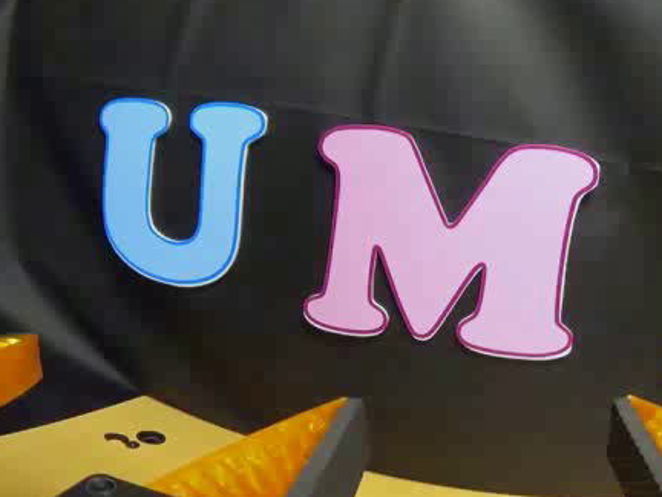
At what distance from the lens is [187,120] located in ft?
2.23

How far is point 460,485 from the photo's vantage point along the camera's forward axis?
676 millimetres

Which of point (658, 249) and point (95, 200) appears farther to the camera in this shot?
point (95, 200)

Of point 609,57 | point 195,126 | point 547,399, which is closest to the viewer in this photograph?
point 609,57

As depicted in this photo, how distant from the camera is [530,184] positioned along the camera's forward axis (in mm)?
541

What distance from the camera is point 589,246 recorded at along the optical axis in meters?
0.53

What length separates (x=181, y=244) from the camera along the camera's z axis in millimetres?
714

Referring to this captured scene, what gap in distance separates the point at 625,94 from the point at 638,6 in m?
0.14

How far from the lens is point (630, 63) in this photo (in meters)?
0.47

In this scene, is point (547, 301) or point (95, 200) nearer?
point (547, 301)

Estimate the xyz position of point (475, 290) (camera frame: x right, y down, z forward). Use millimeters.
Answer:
(176, 61, 586)

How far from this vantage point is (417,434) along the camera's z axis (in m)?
0.67

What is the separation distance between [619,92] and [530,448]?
1.859 feet

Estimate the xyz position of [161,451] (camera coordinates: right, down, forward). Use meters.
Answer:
(-0.324, 0.400, 0.763)

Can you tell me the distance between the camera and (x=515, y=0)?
519 mm

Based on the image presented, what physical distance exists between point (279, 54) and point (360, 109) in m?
0.15

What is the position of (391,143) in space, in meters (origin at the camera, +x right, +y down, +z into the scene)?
(0.072, -0.146, 0.590)

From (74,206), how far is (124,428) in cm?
45.2

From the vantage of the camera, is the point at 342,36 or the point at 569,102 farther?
the point at 342,36

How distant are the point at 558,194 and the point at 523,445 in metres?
0.41

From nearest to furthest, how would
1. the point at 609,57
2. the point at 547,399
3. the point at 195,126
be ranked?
1. the point at 609,57
2. the point at 547,399
3. the point at 195,126

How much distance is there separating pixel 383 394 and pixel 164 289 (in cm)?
37.7

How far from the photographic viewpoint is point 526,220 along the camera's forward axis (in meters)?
0.55
